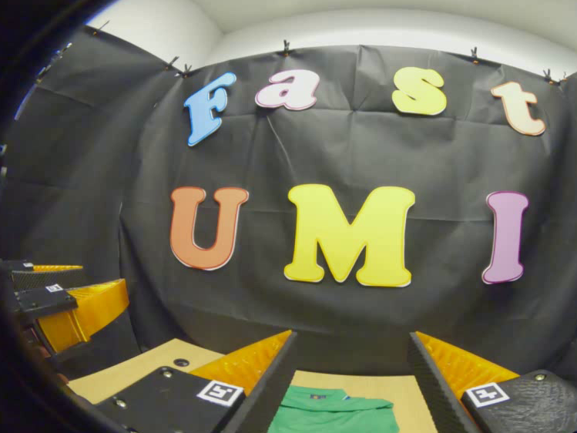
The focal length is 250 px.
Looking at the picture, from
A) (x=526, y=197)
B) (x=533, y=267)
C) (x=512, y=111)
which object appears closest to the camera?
(x=533, y=267)

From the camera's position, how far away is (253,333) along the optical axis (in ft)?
2.19

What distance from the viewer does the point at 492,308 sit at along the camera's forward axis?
0.47m

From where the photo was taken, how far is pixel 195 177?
31.54 inches

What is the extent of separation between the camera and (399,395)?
443 millimetres

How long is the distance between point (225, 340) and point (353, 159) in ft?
2.48

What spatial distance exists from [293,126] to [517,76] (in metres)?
1.06

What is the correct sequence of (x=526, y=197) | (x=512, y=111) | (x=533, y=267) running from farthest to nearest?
1. (x=512, y=111)
2. (x=526, y=197)
3. (x=533, y=267)

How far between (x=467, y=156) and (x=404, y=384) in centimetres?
82.4

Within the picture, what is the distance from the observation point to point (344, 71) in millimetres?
781

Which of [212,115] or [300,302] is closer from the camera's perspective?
[300,302]

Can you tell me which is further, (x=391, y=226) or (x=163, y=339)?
(x=163, y=339)

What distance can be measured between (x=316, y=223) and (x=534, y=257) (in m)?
0.69

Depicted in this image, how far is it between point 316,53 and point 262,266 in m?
0.96

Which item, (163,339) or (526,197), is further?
(163,339)

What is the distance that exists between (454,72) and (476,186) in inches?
23.36

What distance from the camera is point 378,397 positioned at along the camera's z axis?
17.76 inches

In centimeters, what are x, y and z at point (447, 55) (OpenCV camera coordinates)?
(61.3, -83.1, 69.0)

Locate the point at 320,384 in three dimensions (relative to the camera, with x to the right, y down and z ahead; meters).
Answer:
(0.051, 0.540, 0.548)

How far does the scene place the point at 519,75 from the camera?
557 millimetres

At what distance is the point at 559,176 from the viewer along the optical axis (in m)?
0.44

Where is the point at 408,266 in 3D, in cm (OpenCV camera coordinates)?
(30.8, 14.9, 57.6)

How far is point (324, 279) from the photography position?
634 millimetres
